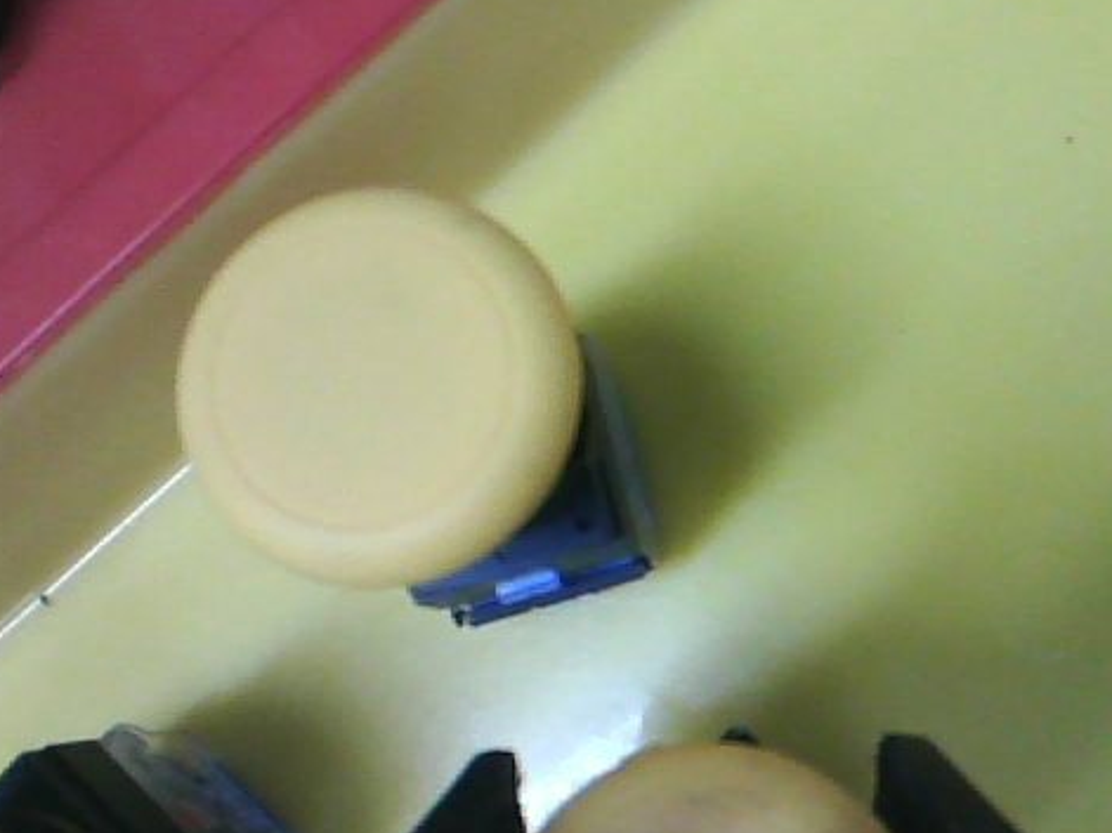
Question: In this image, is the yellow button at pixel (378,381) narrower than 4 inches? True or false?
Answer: True.

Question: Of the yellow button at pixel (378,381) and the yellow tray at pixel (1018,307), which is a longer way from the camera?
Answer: I'd go with the yellow tray.

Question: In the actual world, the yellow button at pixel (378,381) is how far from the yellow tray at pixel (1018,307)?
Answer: Estimated: 10.6 centimeters.

